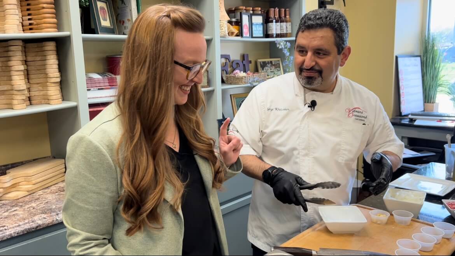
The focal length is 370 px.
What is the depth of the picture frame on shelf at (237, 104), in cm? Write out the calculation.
Opposite edges: (233, 94), (233, 116)
Real span ≈ 17.0 cm
Span in the image = 116 − 94 = 22 px
Depth = focal length × real span / span in the image = 370 × 17.0 / 22 = 285.9 cm
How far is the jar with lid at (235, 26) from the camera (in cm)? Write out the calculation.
Opposite edges: (235, 18), (235, 35)
Real span ≈ 13.1 cm
Span in the image = 35 − 18 = 17 px
Depth = focal length × real span / span in the image = 370 × 13.1 / 17 = 285.1 cm
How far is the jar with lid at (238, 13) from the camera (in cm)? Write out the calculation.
Opposite edges: (239, 6), (239, 19)
Real span ≈ 10.1 cm
Span in the image = 19 − 6 = 13 px
Depth = focal length × real span / span in the image = 370 × 10.1 / 13 = 287.5 cm
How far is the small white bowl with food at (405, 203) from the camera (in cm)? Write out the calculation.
Opposite edges: (383, 196), (422, 206)
Real span ≈ 15.4 cm
Span in the image = √((422 − 383)² + (206 − 196)²) = 40 px
Depth = focal length × real span / span in the image = 370 × 15.4 / 40 = 142.4 cm
